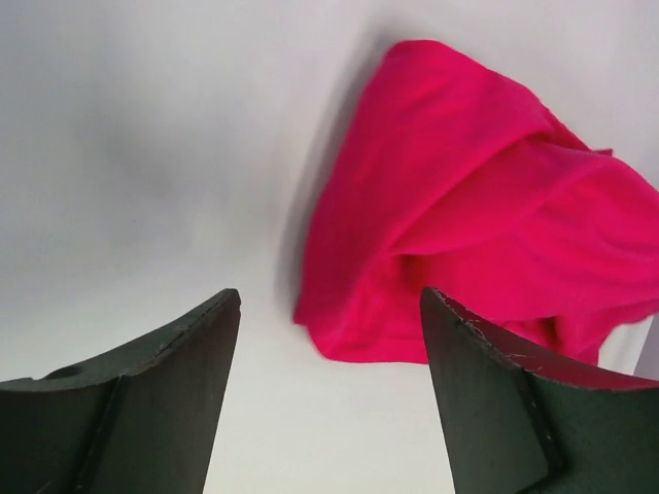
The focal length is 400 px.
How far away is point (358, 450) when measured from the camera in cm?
26.9

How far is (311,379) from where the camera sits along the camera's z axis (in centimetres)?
22.8

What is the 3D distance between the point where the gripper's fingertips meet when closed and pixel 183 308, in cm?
6.9

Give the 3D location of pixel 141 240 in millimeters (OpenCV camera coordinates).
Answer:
(-76, -4, 158)

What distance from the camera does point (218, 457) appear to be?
0.672 feet

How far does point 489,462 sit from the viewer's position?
0.09 m

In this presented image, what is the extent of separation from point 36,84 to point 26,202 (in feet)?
0.13

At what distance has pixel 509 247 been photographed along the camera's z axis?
0.24 meters

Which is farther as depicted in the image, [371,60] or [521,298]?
[521,298]

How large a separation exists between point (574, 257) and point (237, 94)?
22.6cm

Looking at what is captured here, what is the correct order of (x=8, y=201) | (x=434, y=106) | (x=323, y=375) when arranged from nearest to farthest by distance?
(x=8, y=201) < (x=434, y=106) < (x=323, y=375)

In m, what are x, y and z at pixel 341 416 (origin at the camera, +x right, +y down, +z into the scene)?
(0.005, 0.104, 0.251)

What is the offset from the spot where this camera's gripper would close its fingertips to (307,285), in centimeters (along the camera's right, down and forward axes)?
(-1.1, 0.0, 4.9)

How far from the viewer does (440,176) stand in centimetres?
19.1

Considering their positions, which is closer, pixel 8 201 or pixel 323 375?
pixel 8 201

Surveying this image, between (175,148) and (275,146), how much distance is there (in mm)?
44

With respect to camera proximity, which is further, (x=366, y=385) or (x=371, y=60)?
(x=366, y=385)

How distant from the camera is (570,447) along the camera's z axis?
59 mm

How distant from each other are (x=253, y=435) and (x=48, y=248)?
13.7 cm

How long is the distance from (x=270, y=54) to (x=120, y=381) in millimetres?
147

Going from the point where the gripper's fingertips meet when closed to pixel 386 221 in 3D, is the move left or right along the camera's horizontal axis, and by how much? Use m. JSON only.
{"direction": "right", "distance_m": 0.027}

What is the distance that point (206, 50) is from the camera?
6.11 inches

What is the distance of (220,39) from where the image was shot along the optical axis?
0.516 feet

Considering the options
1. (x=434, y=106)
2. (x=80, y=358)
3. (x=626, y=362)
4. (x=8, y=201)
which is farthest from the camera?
(x=626, y=362)

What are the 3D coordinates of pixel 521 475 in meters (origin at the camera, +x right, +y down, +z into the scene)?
(0.035, 0.042, 0.075)

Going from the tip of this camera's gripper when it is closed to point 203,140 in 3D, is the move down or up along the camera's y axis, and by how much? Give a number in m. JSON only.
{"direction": "up", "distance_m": 0.062}

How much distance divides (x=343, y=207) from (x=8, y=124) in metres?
0.13
